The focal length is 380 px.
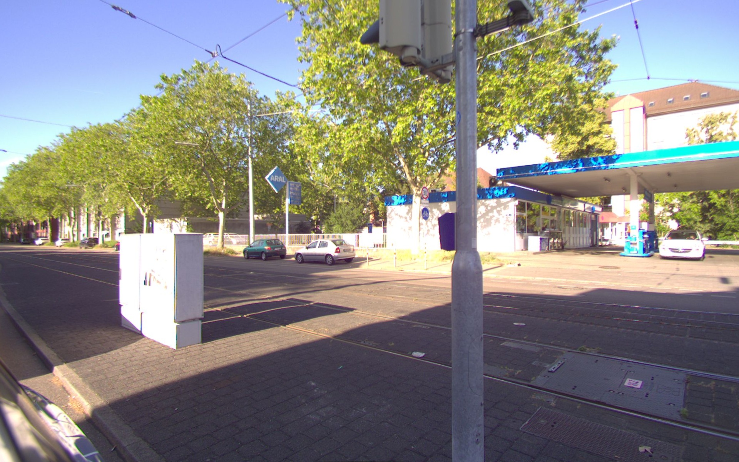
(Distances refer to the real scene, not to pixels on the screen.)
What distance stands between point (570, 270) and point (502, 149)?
7.52 meters

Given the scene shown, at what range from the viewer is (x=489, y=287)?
1045 cm

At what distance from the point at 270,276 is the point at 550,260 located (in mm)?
13543

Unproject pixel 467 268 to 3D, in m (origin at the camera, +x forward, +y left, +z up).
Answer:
(17.42, -4.69, -1.71)

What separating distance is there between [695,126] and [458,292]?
57851 mm

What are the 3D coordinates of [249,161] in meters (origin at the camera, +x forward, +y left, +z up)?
(36.06, 10.76, 6.18)

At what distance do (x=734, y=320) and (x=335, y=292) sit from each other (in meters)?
7.22

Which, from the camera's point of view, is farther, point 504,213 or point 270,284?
point 504,213

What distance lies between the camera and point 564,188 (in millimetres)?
27509

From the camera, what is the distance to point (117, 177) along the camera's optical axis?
136 feet

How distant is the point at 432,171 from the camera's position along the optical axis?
2118cm

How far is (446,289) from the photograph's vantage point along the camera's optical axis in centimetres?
985

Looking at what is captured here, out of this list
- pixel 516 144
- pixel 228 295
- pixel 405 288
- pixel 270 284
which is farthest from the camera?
pixel 516 144

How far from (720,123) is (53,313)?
191 feet

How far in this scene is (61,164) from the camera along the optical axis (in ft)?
174

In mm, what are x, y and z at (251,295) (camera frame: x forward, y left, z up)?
(9172, 2687, -1515)

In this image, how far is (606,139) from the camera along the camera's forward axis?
4890 cm

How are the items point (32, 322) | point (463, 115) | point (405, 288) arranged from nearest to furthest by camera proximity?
point (463, 115)
point (32, 322)
point (405, 288)

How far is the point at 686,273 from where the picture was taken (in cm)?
1380

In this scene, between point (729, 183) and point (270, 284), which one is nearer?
point (270, 284)

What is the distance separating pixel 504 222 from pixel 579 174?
4.78 metres

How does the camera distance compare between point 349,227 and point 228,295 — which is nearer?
point 228,295

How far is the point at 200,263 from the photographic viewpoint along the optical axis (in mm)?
4843
